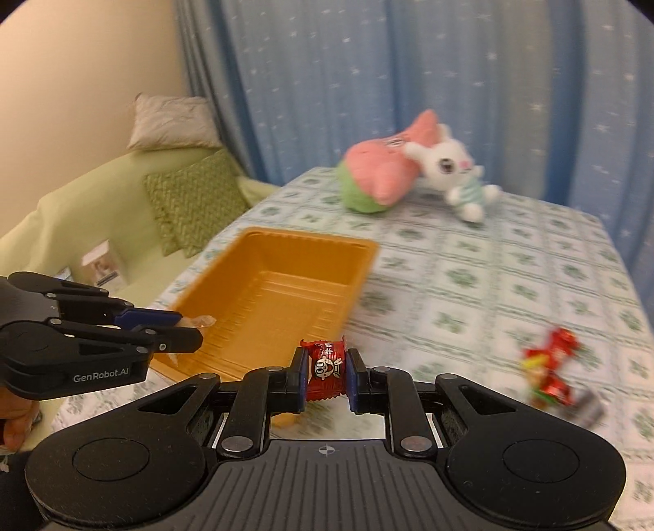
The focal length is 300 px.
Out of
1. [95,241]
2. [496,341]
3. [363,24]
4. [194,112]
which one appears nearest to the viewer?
[496,341]

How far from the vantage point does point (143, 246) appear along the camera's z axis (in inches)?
47.30

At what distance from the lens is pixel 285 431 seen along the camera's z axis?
28.1 centimetres

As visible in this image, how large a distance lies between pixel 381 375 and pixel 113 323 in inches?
7.90

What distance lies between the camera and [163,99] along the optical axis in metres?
1.154

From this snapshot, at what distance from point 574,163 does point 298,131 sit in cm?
98.7

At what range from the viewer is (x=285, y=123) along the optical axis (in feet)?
3.760

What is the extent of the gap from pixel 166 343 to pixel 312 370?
114 millimetres

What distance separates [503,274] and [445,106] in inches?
21.11

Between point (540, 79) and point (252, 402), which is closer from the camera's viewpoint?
point (252, 402)

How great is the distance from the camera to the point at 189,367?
346mm

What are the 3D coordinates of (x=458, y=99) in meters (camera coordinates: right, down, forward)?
(0.347, -0.483, 0.646)

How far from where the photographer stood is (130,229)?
1.123 m

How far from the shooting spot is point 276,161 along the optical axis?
1328 mm

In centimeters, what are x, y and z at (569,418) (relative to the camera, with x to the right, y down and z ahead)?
(24.6, 13.7, 21.2)

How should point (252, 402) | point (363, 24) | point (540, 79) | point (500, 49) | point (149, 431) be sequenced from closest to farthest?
point (149, 431)
point (252, 402)
point (540, 79)
point (500, 49)
point (363, 24)

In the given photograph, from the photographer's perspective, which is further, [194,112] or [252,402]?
[194,112]

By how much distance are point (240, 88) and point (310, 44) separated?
1.693 ft

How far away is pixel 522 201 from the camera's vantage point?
585mm

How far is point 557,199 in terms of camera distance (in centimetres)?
60.5

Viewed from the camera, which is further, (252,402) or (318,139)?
(318,139)

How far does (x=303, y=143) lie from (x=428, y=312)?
3.248ft

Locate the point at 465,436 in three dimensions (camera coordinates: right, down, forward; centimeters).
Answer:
(3.1, 3.4, 5.7)
